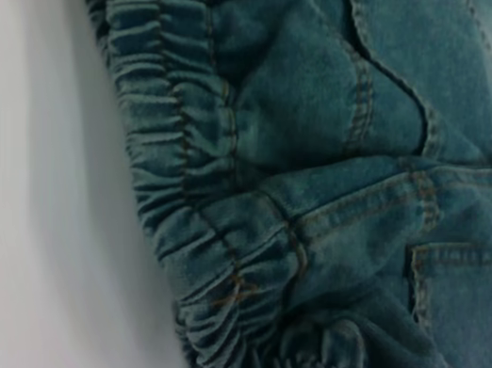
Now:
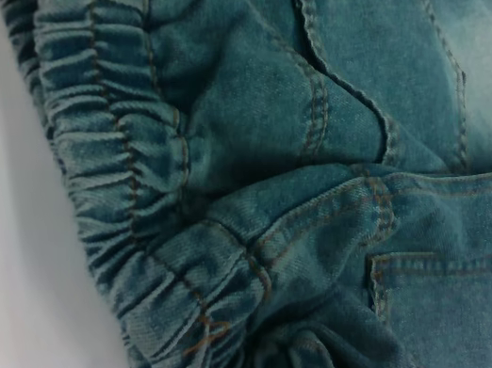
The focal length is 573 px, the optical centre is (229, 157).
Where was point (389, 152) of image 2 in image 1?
[430, 139]
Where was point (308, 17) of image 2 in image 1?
[356, 5]
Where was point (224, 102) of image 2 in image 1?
[275, 80]
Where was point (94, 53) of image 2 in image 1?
[158, 24]
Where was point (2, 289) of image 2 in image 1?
[72, 235]
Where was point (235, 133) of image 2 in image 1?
[283, 110]
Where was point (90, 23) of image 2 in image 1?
out of view
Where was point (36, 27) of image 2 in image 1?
out of view
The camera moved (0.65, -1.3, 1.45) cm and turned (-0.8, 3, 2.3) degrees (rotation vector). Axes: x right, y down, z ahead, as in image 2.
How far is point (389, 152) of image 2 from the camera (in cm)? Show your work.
Match in image 1: (430, 139)
Lens distortion: small
With the camera's turn undone = (430, 139) rotated by (0.8, -3, -2.3) degrees = (396, 124)
Shift in y = 124 − 152 = -28 px
Pixels from centre = 124 − 157 = -33 px
Depth = (focal length × move down − pixels from centre × move ahead) / shift = (573 × (-1.3) − (-33) × 1.45) / (-28) = (-744.9 − (-47.85)) / (-28) = -697.05 / (-28) = 24.9 cm
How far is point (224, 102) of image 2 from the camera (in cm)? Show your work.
Match in image 1: (275, 80)
Lens distortion: small
With the camera's turn undone = (275, 80) rotated by (0.8, -3, -2.3) degrees = (242, 71)
Shift in y = 71 − 102 = -31 px
Pixels from centre = 71 − 157 = -86 px
Depth = (focal length × move down − pixels from centre × move ahead) / shift = (573 × (-1.3) − (-86) × 1.45) / (-31) = (-744.9 − (-124.7)) / (-31) = -620.2 / (-31) = 20.0 cm
